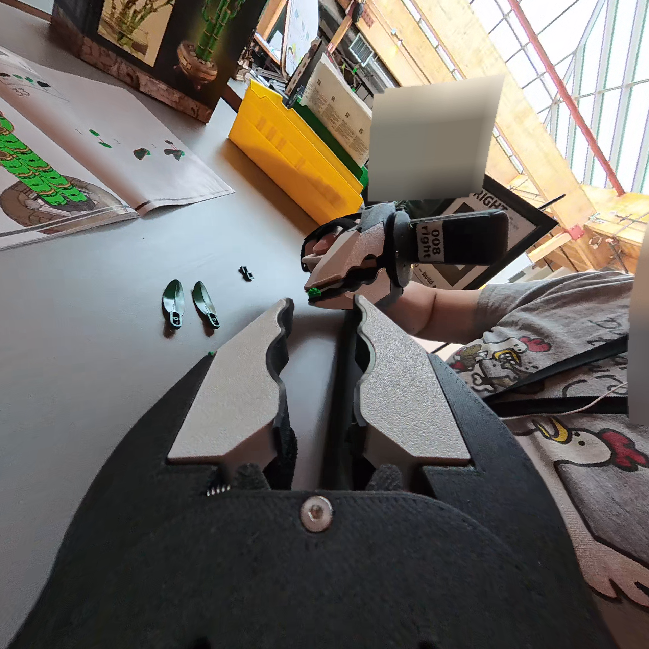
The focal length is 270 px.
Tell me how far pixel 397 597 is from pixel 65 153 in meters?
0.326

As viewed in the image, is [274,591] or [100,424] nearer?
[274,591]

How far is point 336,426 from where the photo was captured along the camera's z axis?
0.775 feet

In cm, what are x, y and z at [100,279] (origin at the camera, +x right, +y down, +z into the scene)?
(-14.7, -3.0, 17.8)

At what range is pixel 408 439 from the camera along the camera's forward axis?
67 millimetres

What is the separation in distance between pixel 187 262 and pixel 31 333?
125 millimetres

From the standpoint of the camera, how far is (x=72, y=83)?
0.927 feet

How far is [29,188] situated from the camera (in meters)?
0.177

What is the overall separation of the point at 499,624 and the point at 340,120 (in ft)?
3.122

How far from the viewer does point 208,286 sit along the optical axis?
0.243 meters

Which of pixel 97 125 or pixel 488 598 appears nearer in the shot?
pixel 488 598

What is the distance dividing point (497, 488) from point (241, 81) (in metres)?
1.206

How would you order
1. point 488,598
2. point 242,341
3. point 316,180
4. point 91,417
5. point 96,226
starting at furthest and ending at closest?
point 316,180, point 96,226, point 91,417, point 242,341, point 488,598

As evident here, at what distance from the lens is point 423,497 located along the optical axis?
52 mm

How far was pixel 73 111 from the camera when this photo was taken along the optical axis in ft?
0.815

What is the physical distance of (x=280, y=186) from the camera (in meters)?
0.555

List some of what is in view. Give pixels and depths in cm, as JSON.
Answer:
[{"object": "grey table", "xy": [88, 316], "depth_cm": 15.9}]

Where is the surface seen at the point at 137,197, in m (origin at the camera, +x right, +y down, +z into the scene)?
(-0.165, -0.112, 0.241)
